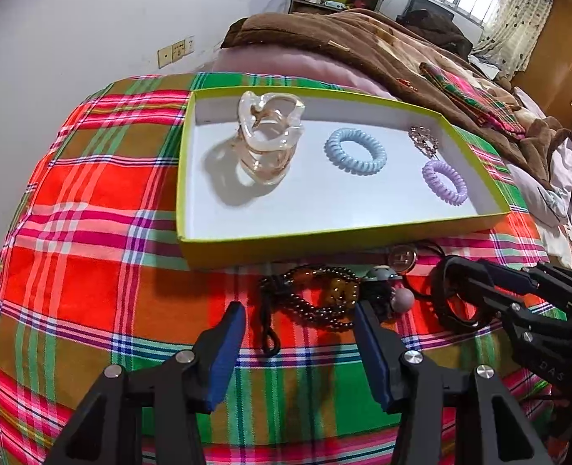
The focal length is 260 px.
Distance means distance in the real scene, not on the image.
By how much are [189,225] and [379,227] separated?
0.365 feet

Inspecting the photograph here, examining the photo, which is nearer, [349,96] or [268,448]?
[268,448]

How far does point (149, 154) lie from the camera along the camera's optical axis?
17.9 centimetres

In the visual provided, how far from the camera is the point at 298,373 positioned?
0.384 feet

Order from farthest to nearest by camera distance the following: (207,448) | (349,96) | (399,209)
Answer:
(349,96) → (399,209) → (207,448)

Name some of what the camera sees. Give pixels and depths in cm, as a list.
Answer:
- beads (314, 296): 14.0 cm

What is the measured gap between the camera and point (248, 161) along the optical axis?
0.162 metres

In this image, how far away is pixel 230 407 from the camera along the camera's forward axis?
10.3 centimetres

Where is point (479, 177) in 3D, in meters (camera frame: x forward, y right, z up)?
(0.210, 0.204, 0.061)

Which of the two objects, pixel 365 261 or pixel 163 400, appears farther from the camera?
pixel 365 261

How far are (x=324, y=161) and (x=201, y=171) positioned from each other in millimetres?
96

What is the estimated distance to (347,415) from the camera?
107 mm

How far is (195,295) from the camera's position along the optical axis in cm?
13.1

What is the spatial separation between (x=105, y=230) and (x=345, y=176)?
0.178m

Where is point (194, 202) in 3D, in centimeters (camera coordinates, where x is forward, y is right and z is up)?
(16.1, -6.0, 2.0)

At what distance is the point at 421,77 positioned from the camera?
0.532 m

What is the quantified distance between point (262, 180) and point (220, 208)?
0.107ft

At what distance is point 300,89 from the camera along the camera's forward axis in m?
0.208
